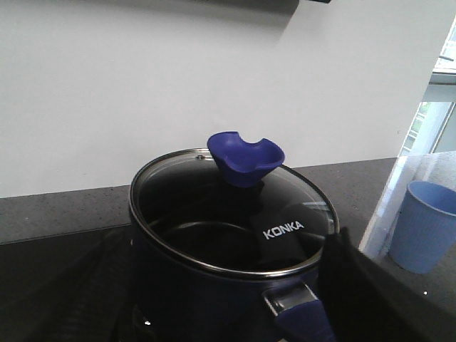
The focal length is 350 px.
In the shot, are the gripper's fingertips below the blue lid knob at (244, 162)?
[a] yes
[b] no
[a]

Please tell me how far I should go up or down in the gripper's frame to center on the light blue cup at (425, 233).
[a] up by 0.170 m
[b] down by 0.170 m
[b]

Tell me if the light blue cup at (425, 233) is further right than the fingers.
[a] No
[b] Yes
[b]

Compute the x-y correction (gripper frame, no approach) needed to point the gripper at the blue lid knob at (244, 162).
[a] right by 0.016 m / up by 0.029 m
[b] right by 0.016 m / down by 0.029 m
[b]

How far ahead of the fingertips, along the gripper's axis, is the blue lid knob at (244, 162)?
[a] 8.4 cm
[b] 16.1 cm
[b]

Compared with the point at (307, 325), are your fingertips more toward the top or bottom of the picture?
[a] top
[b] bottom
[a]

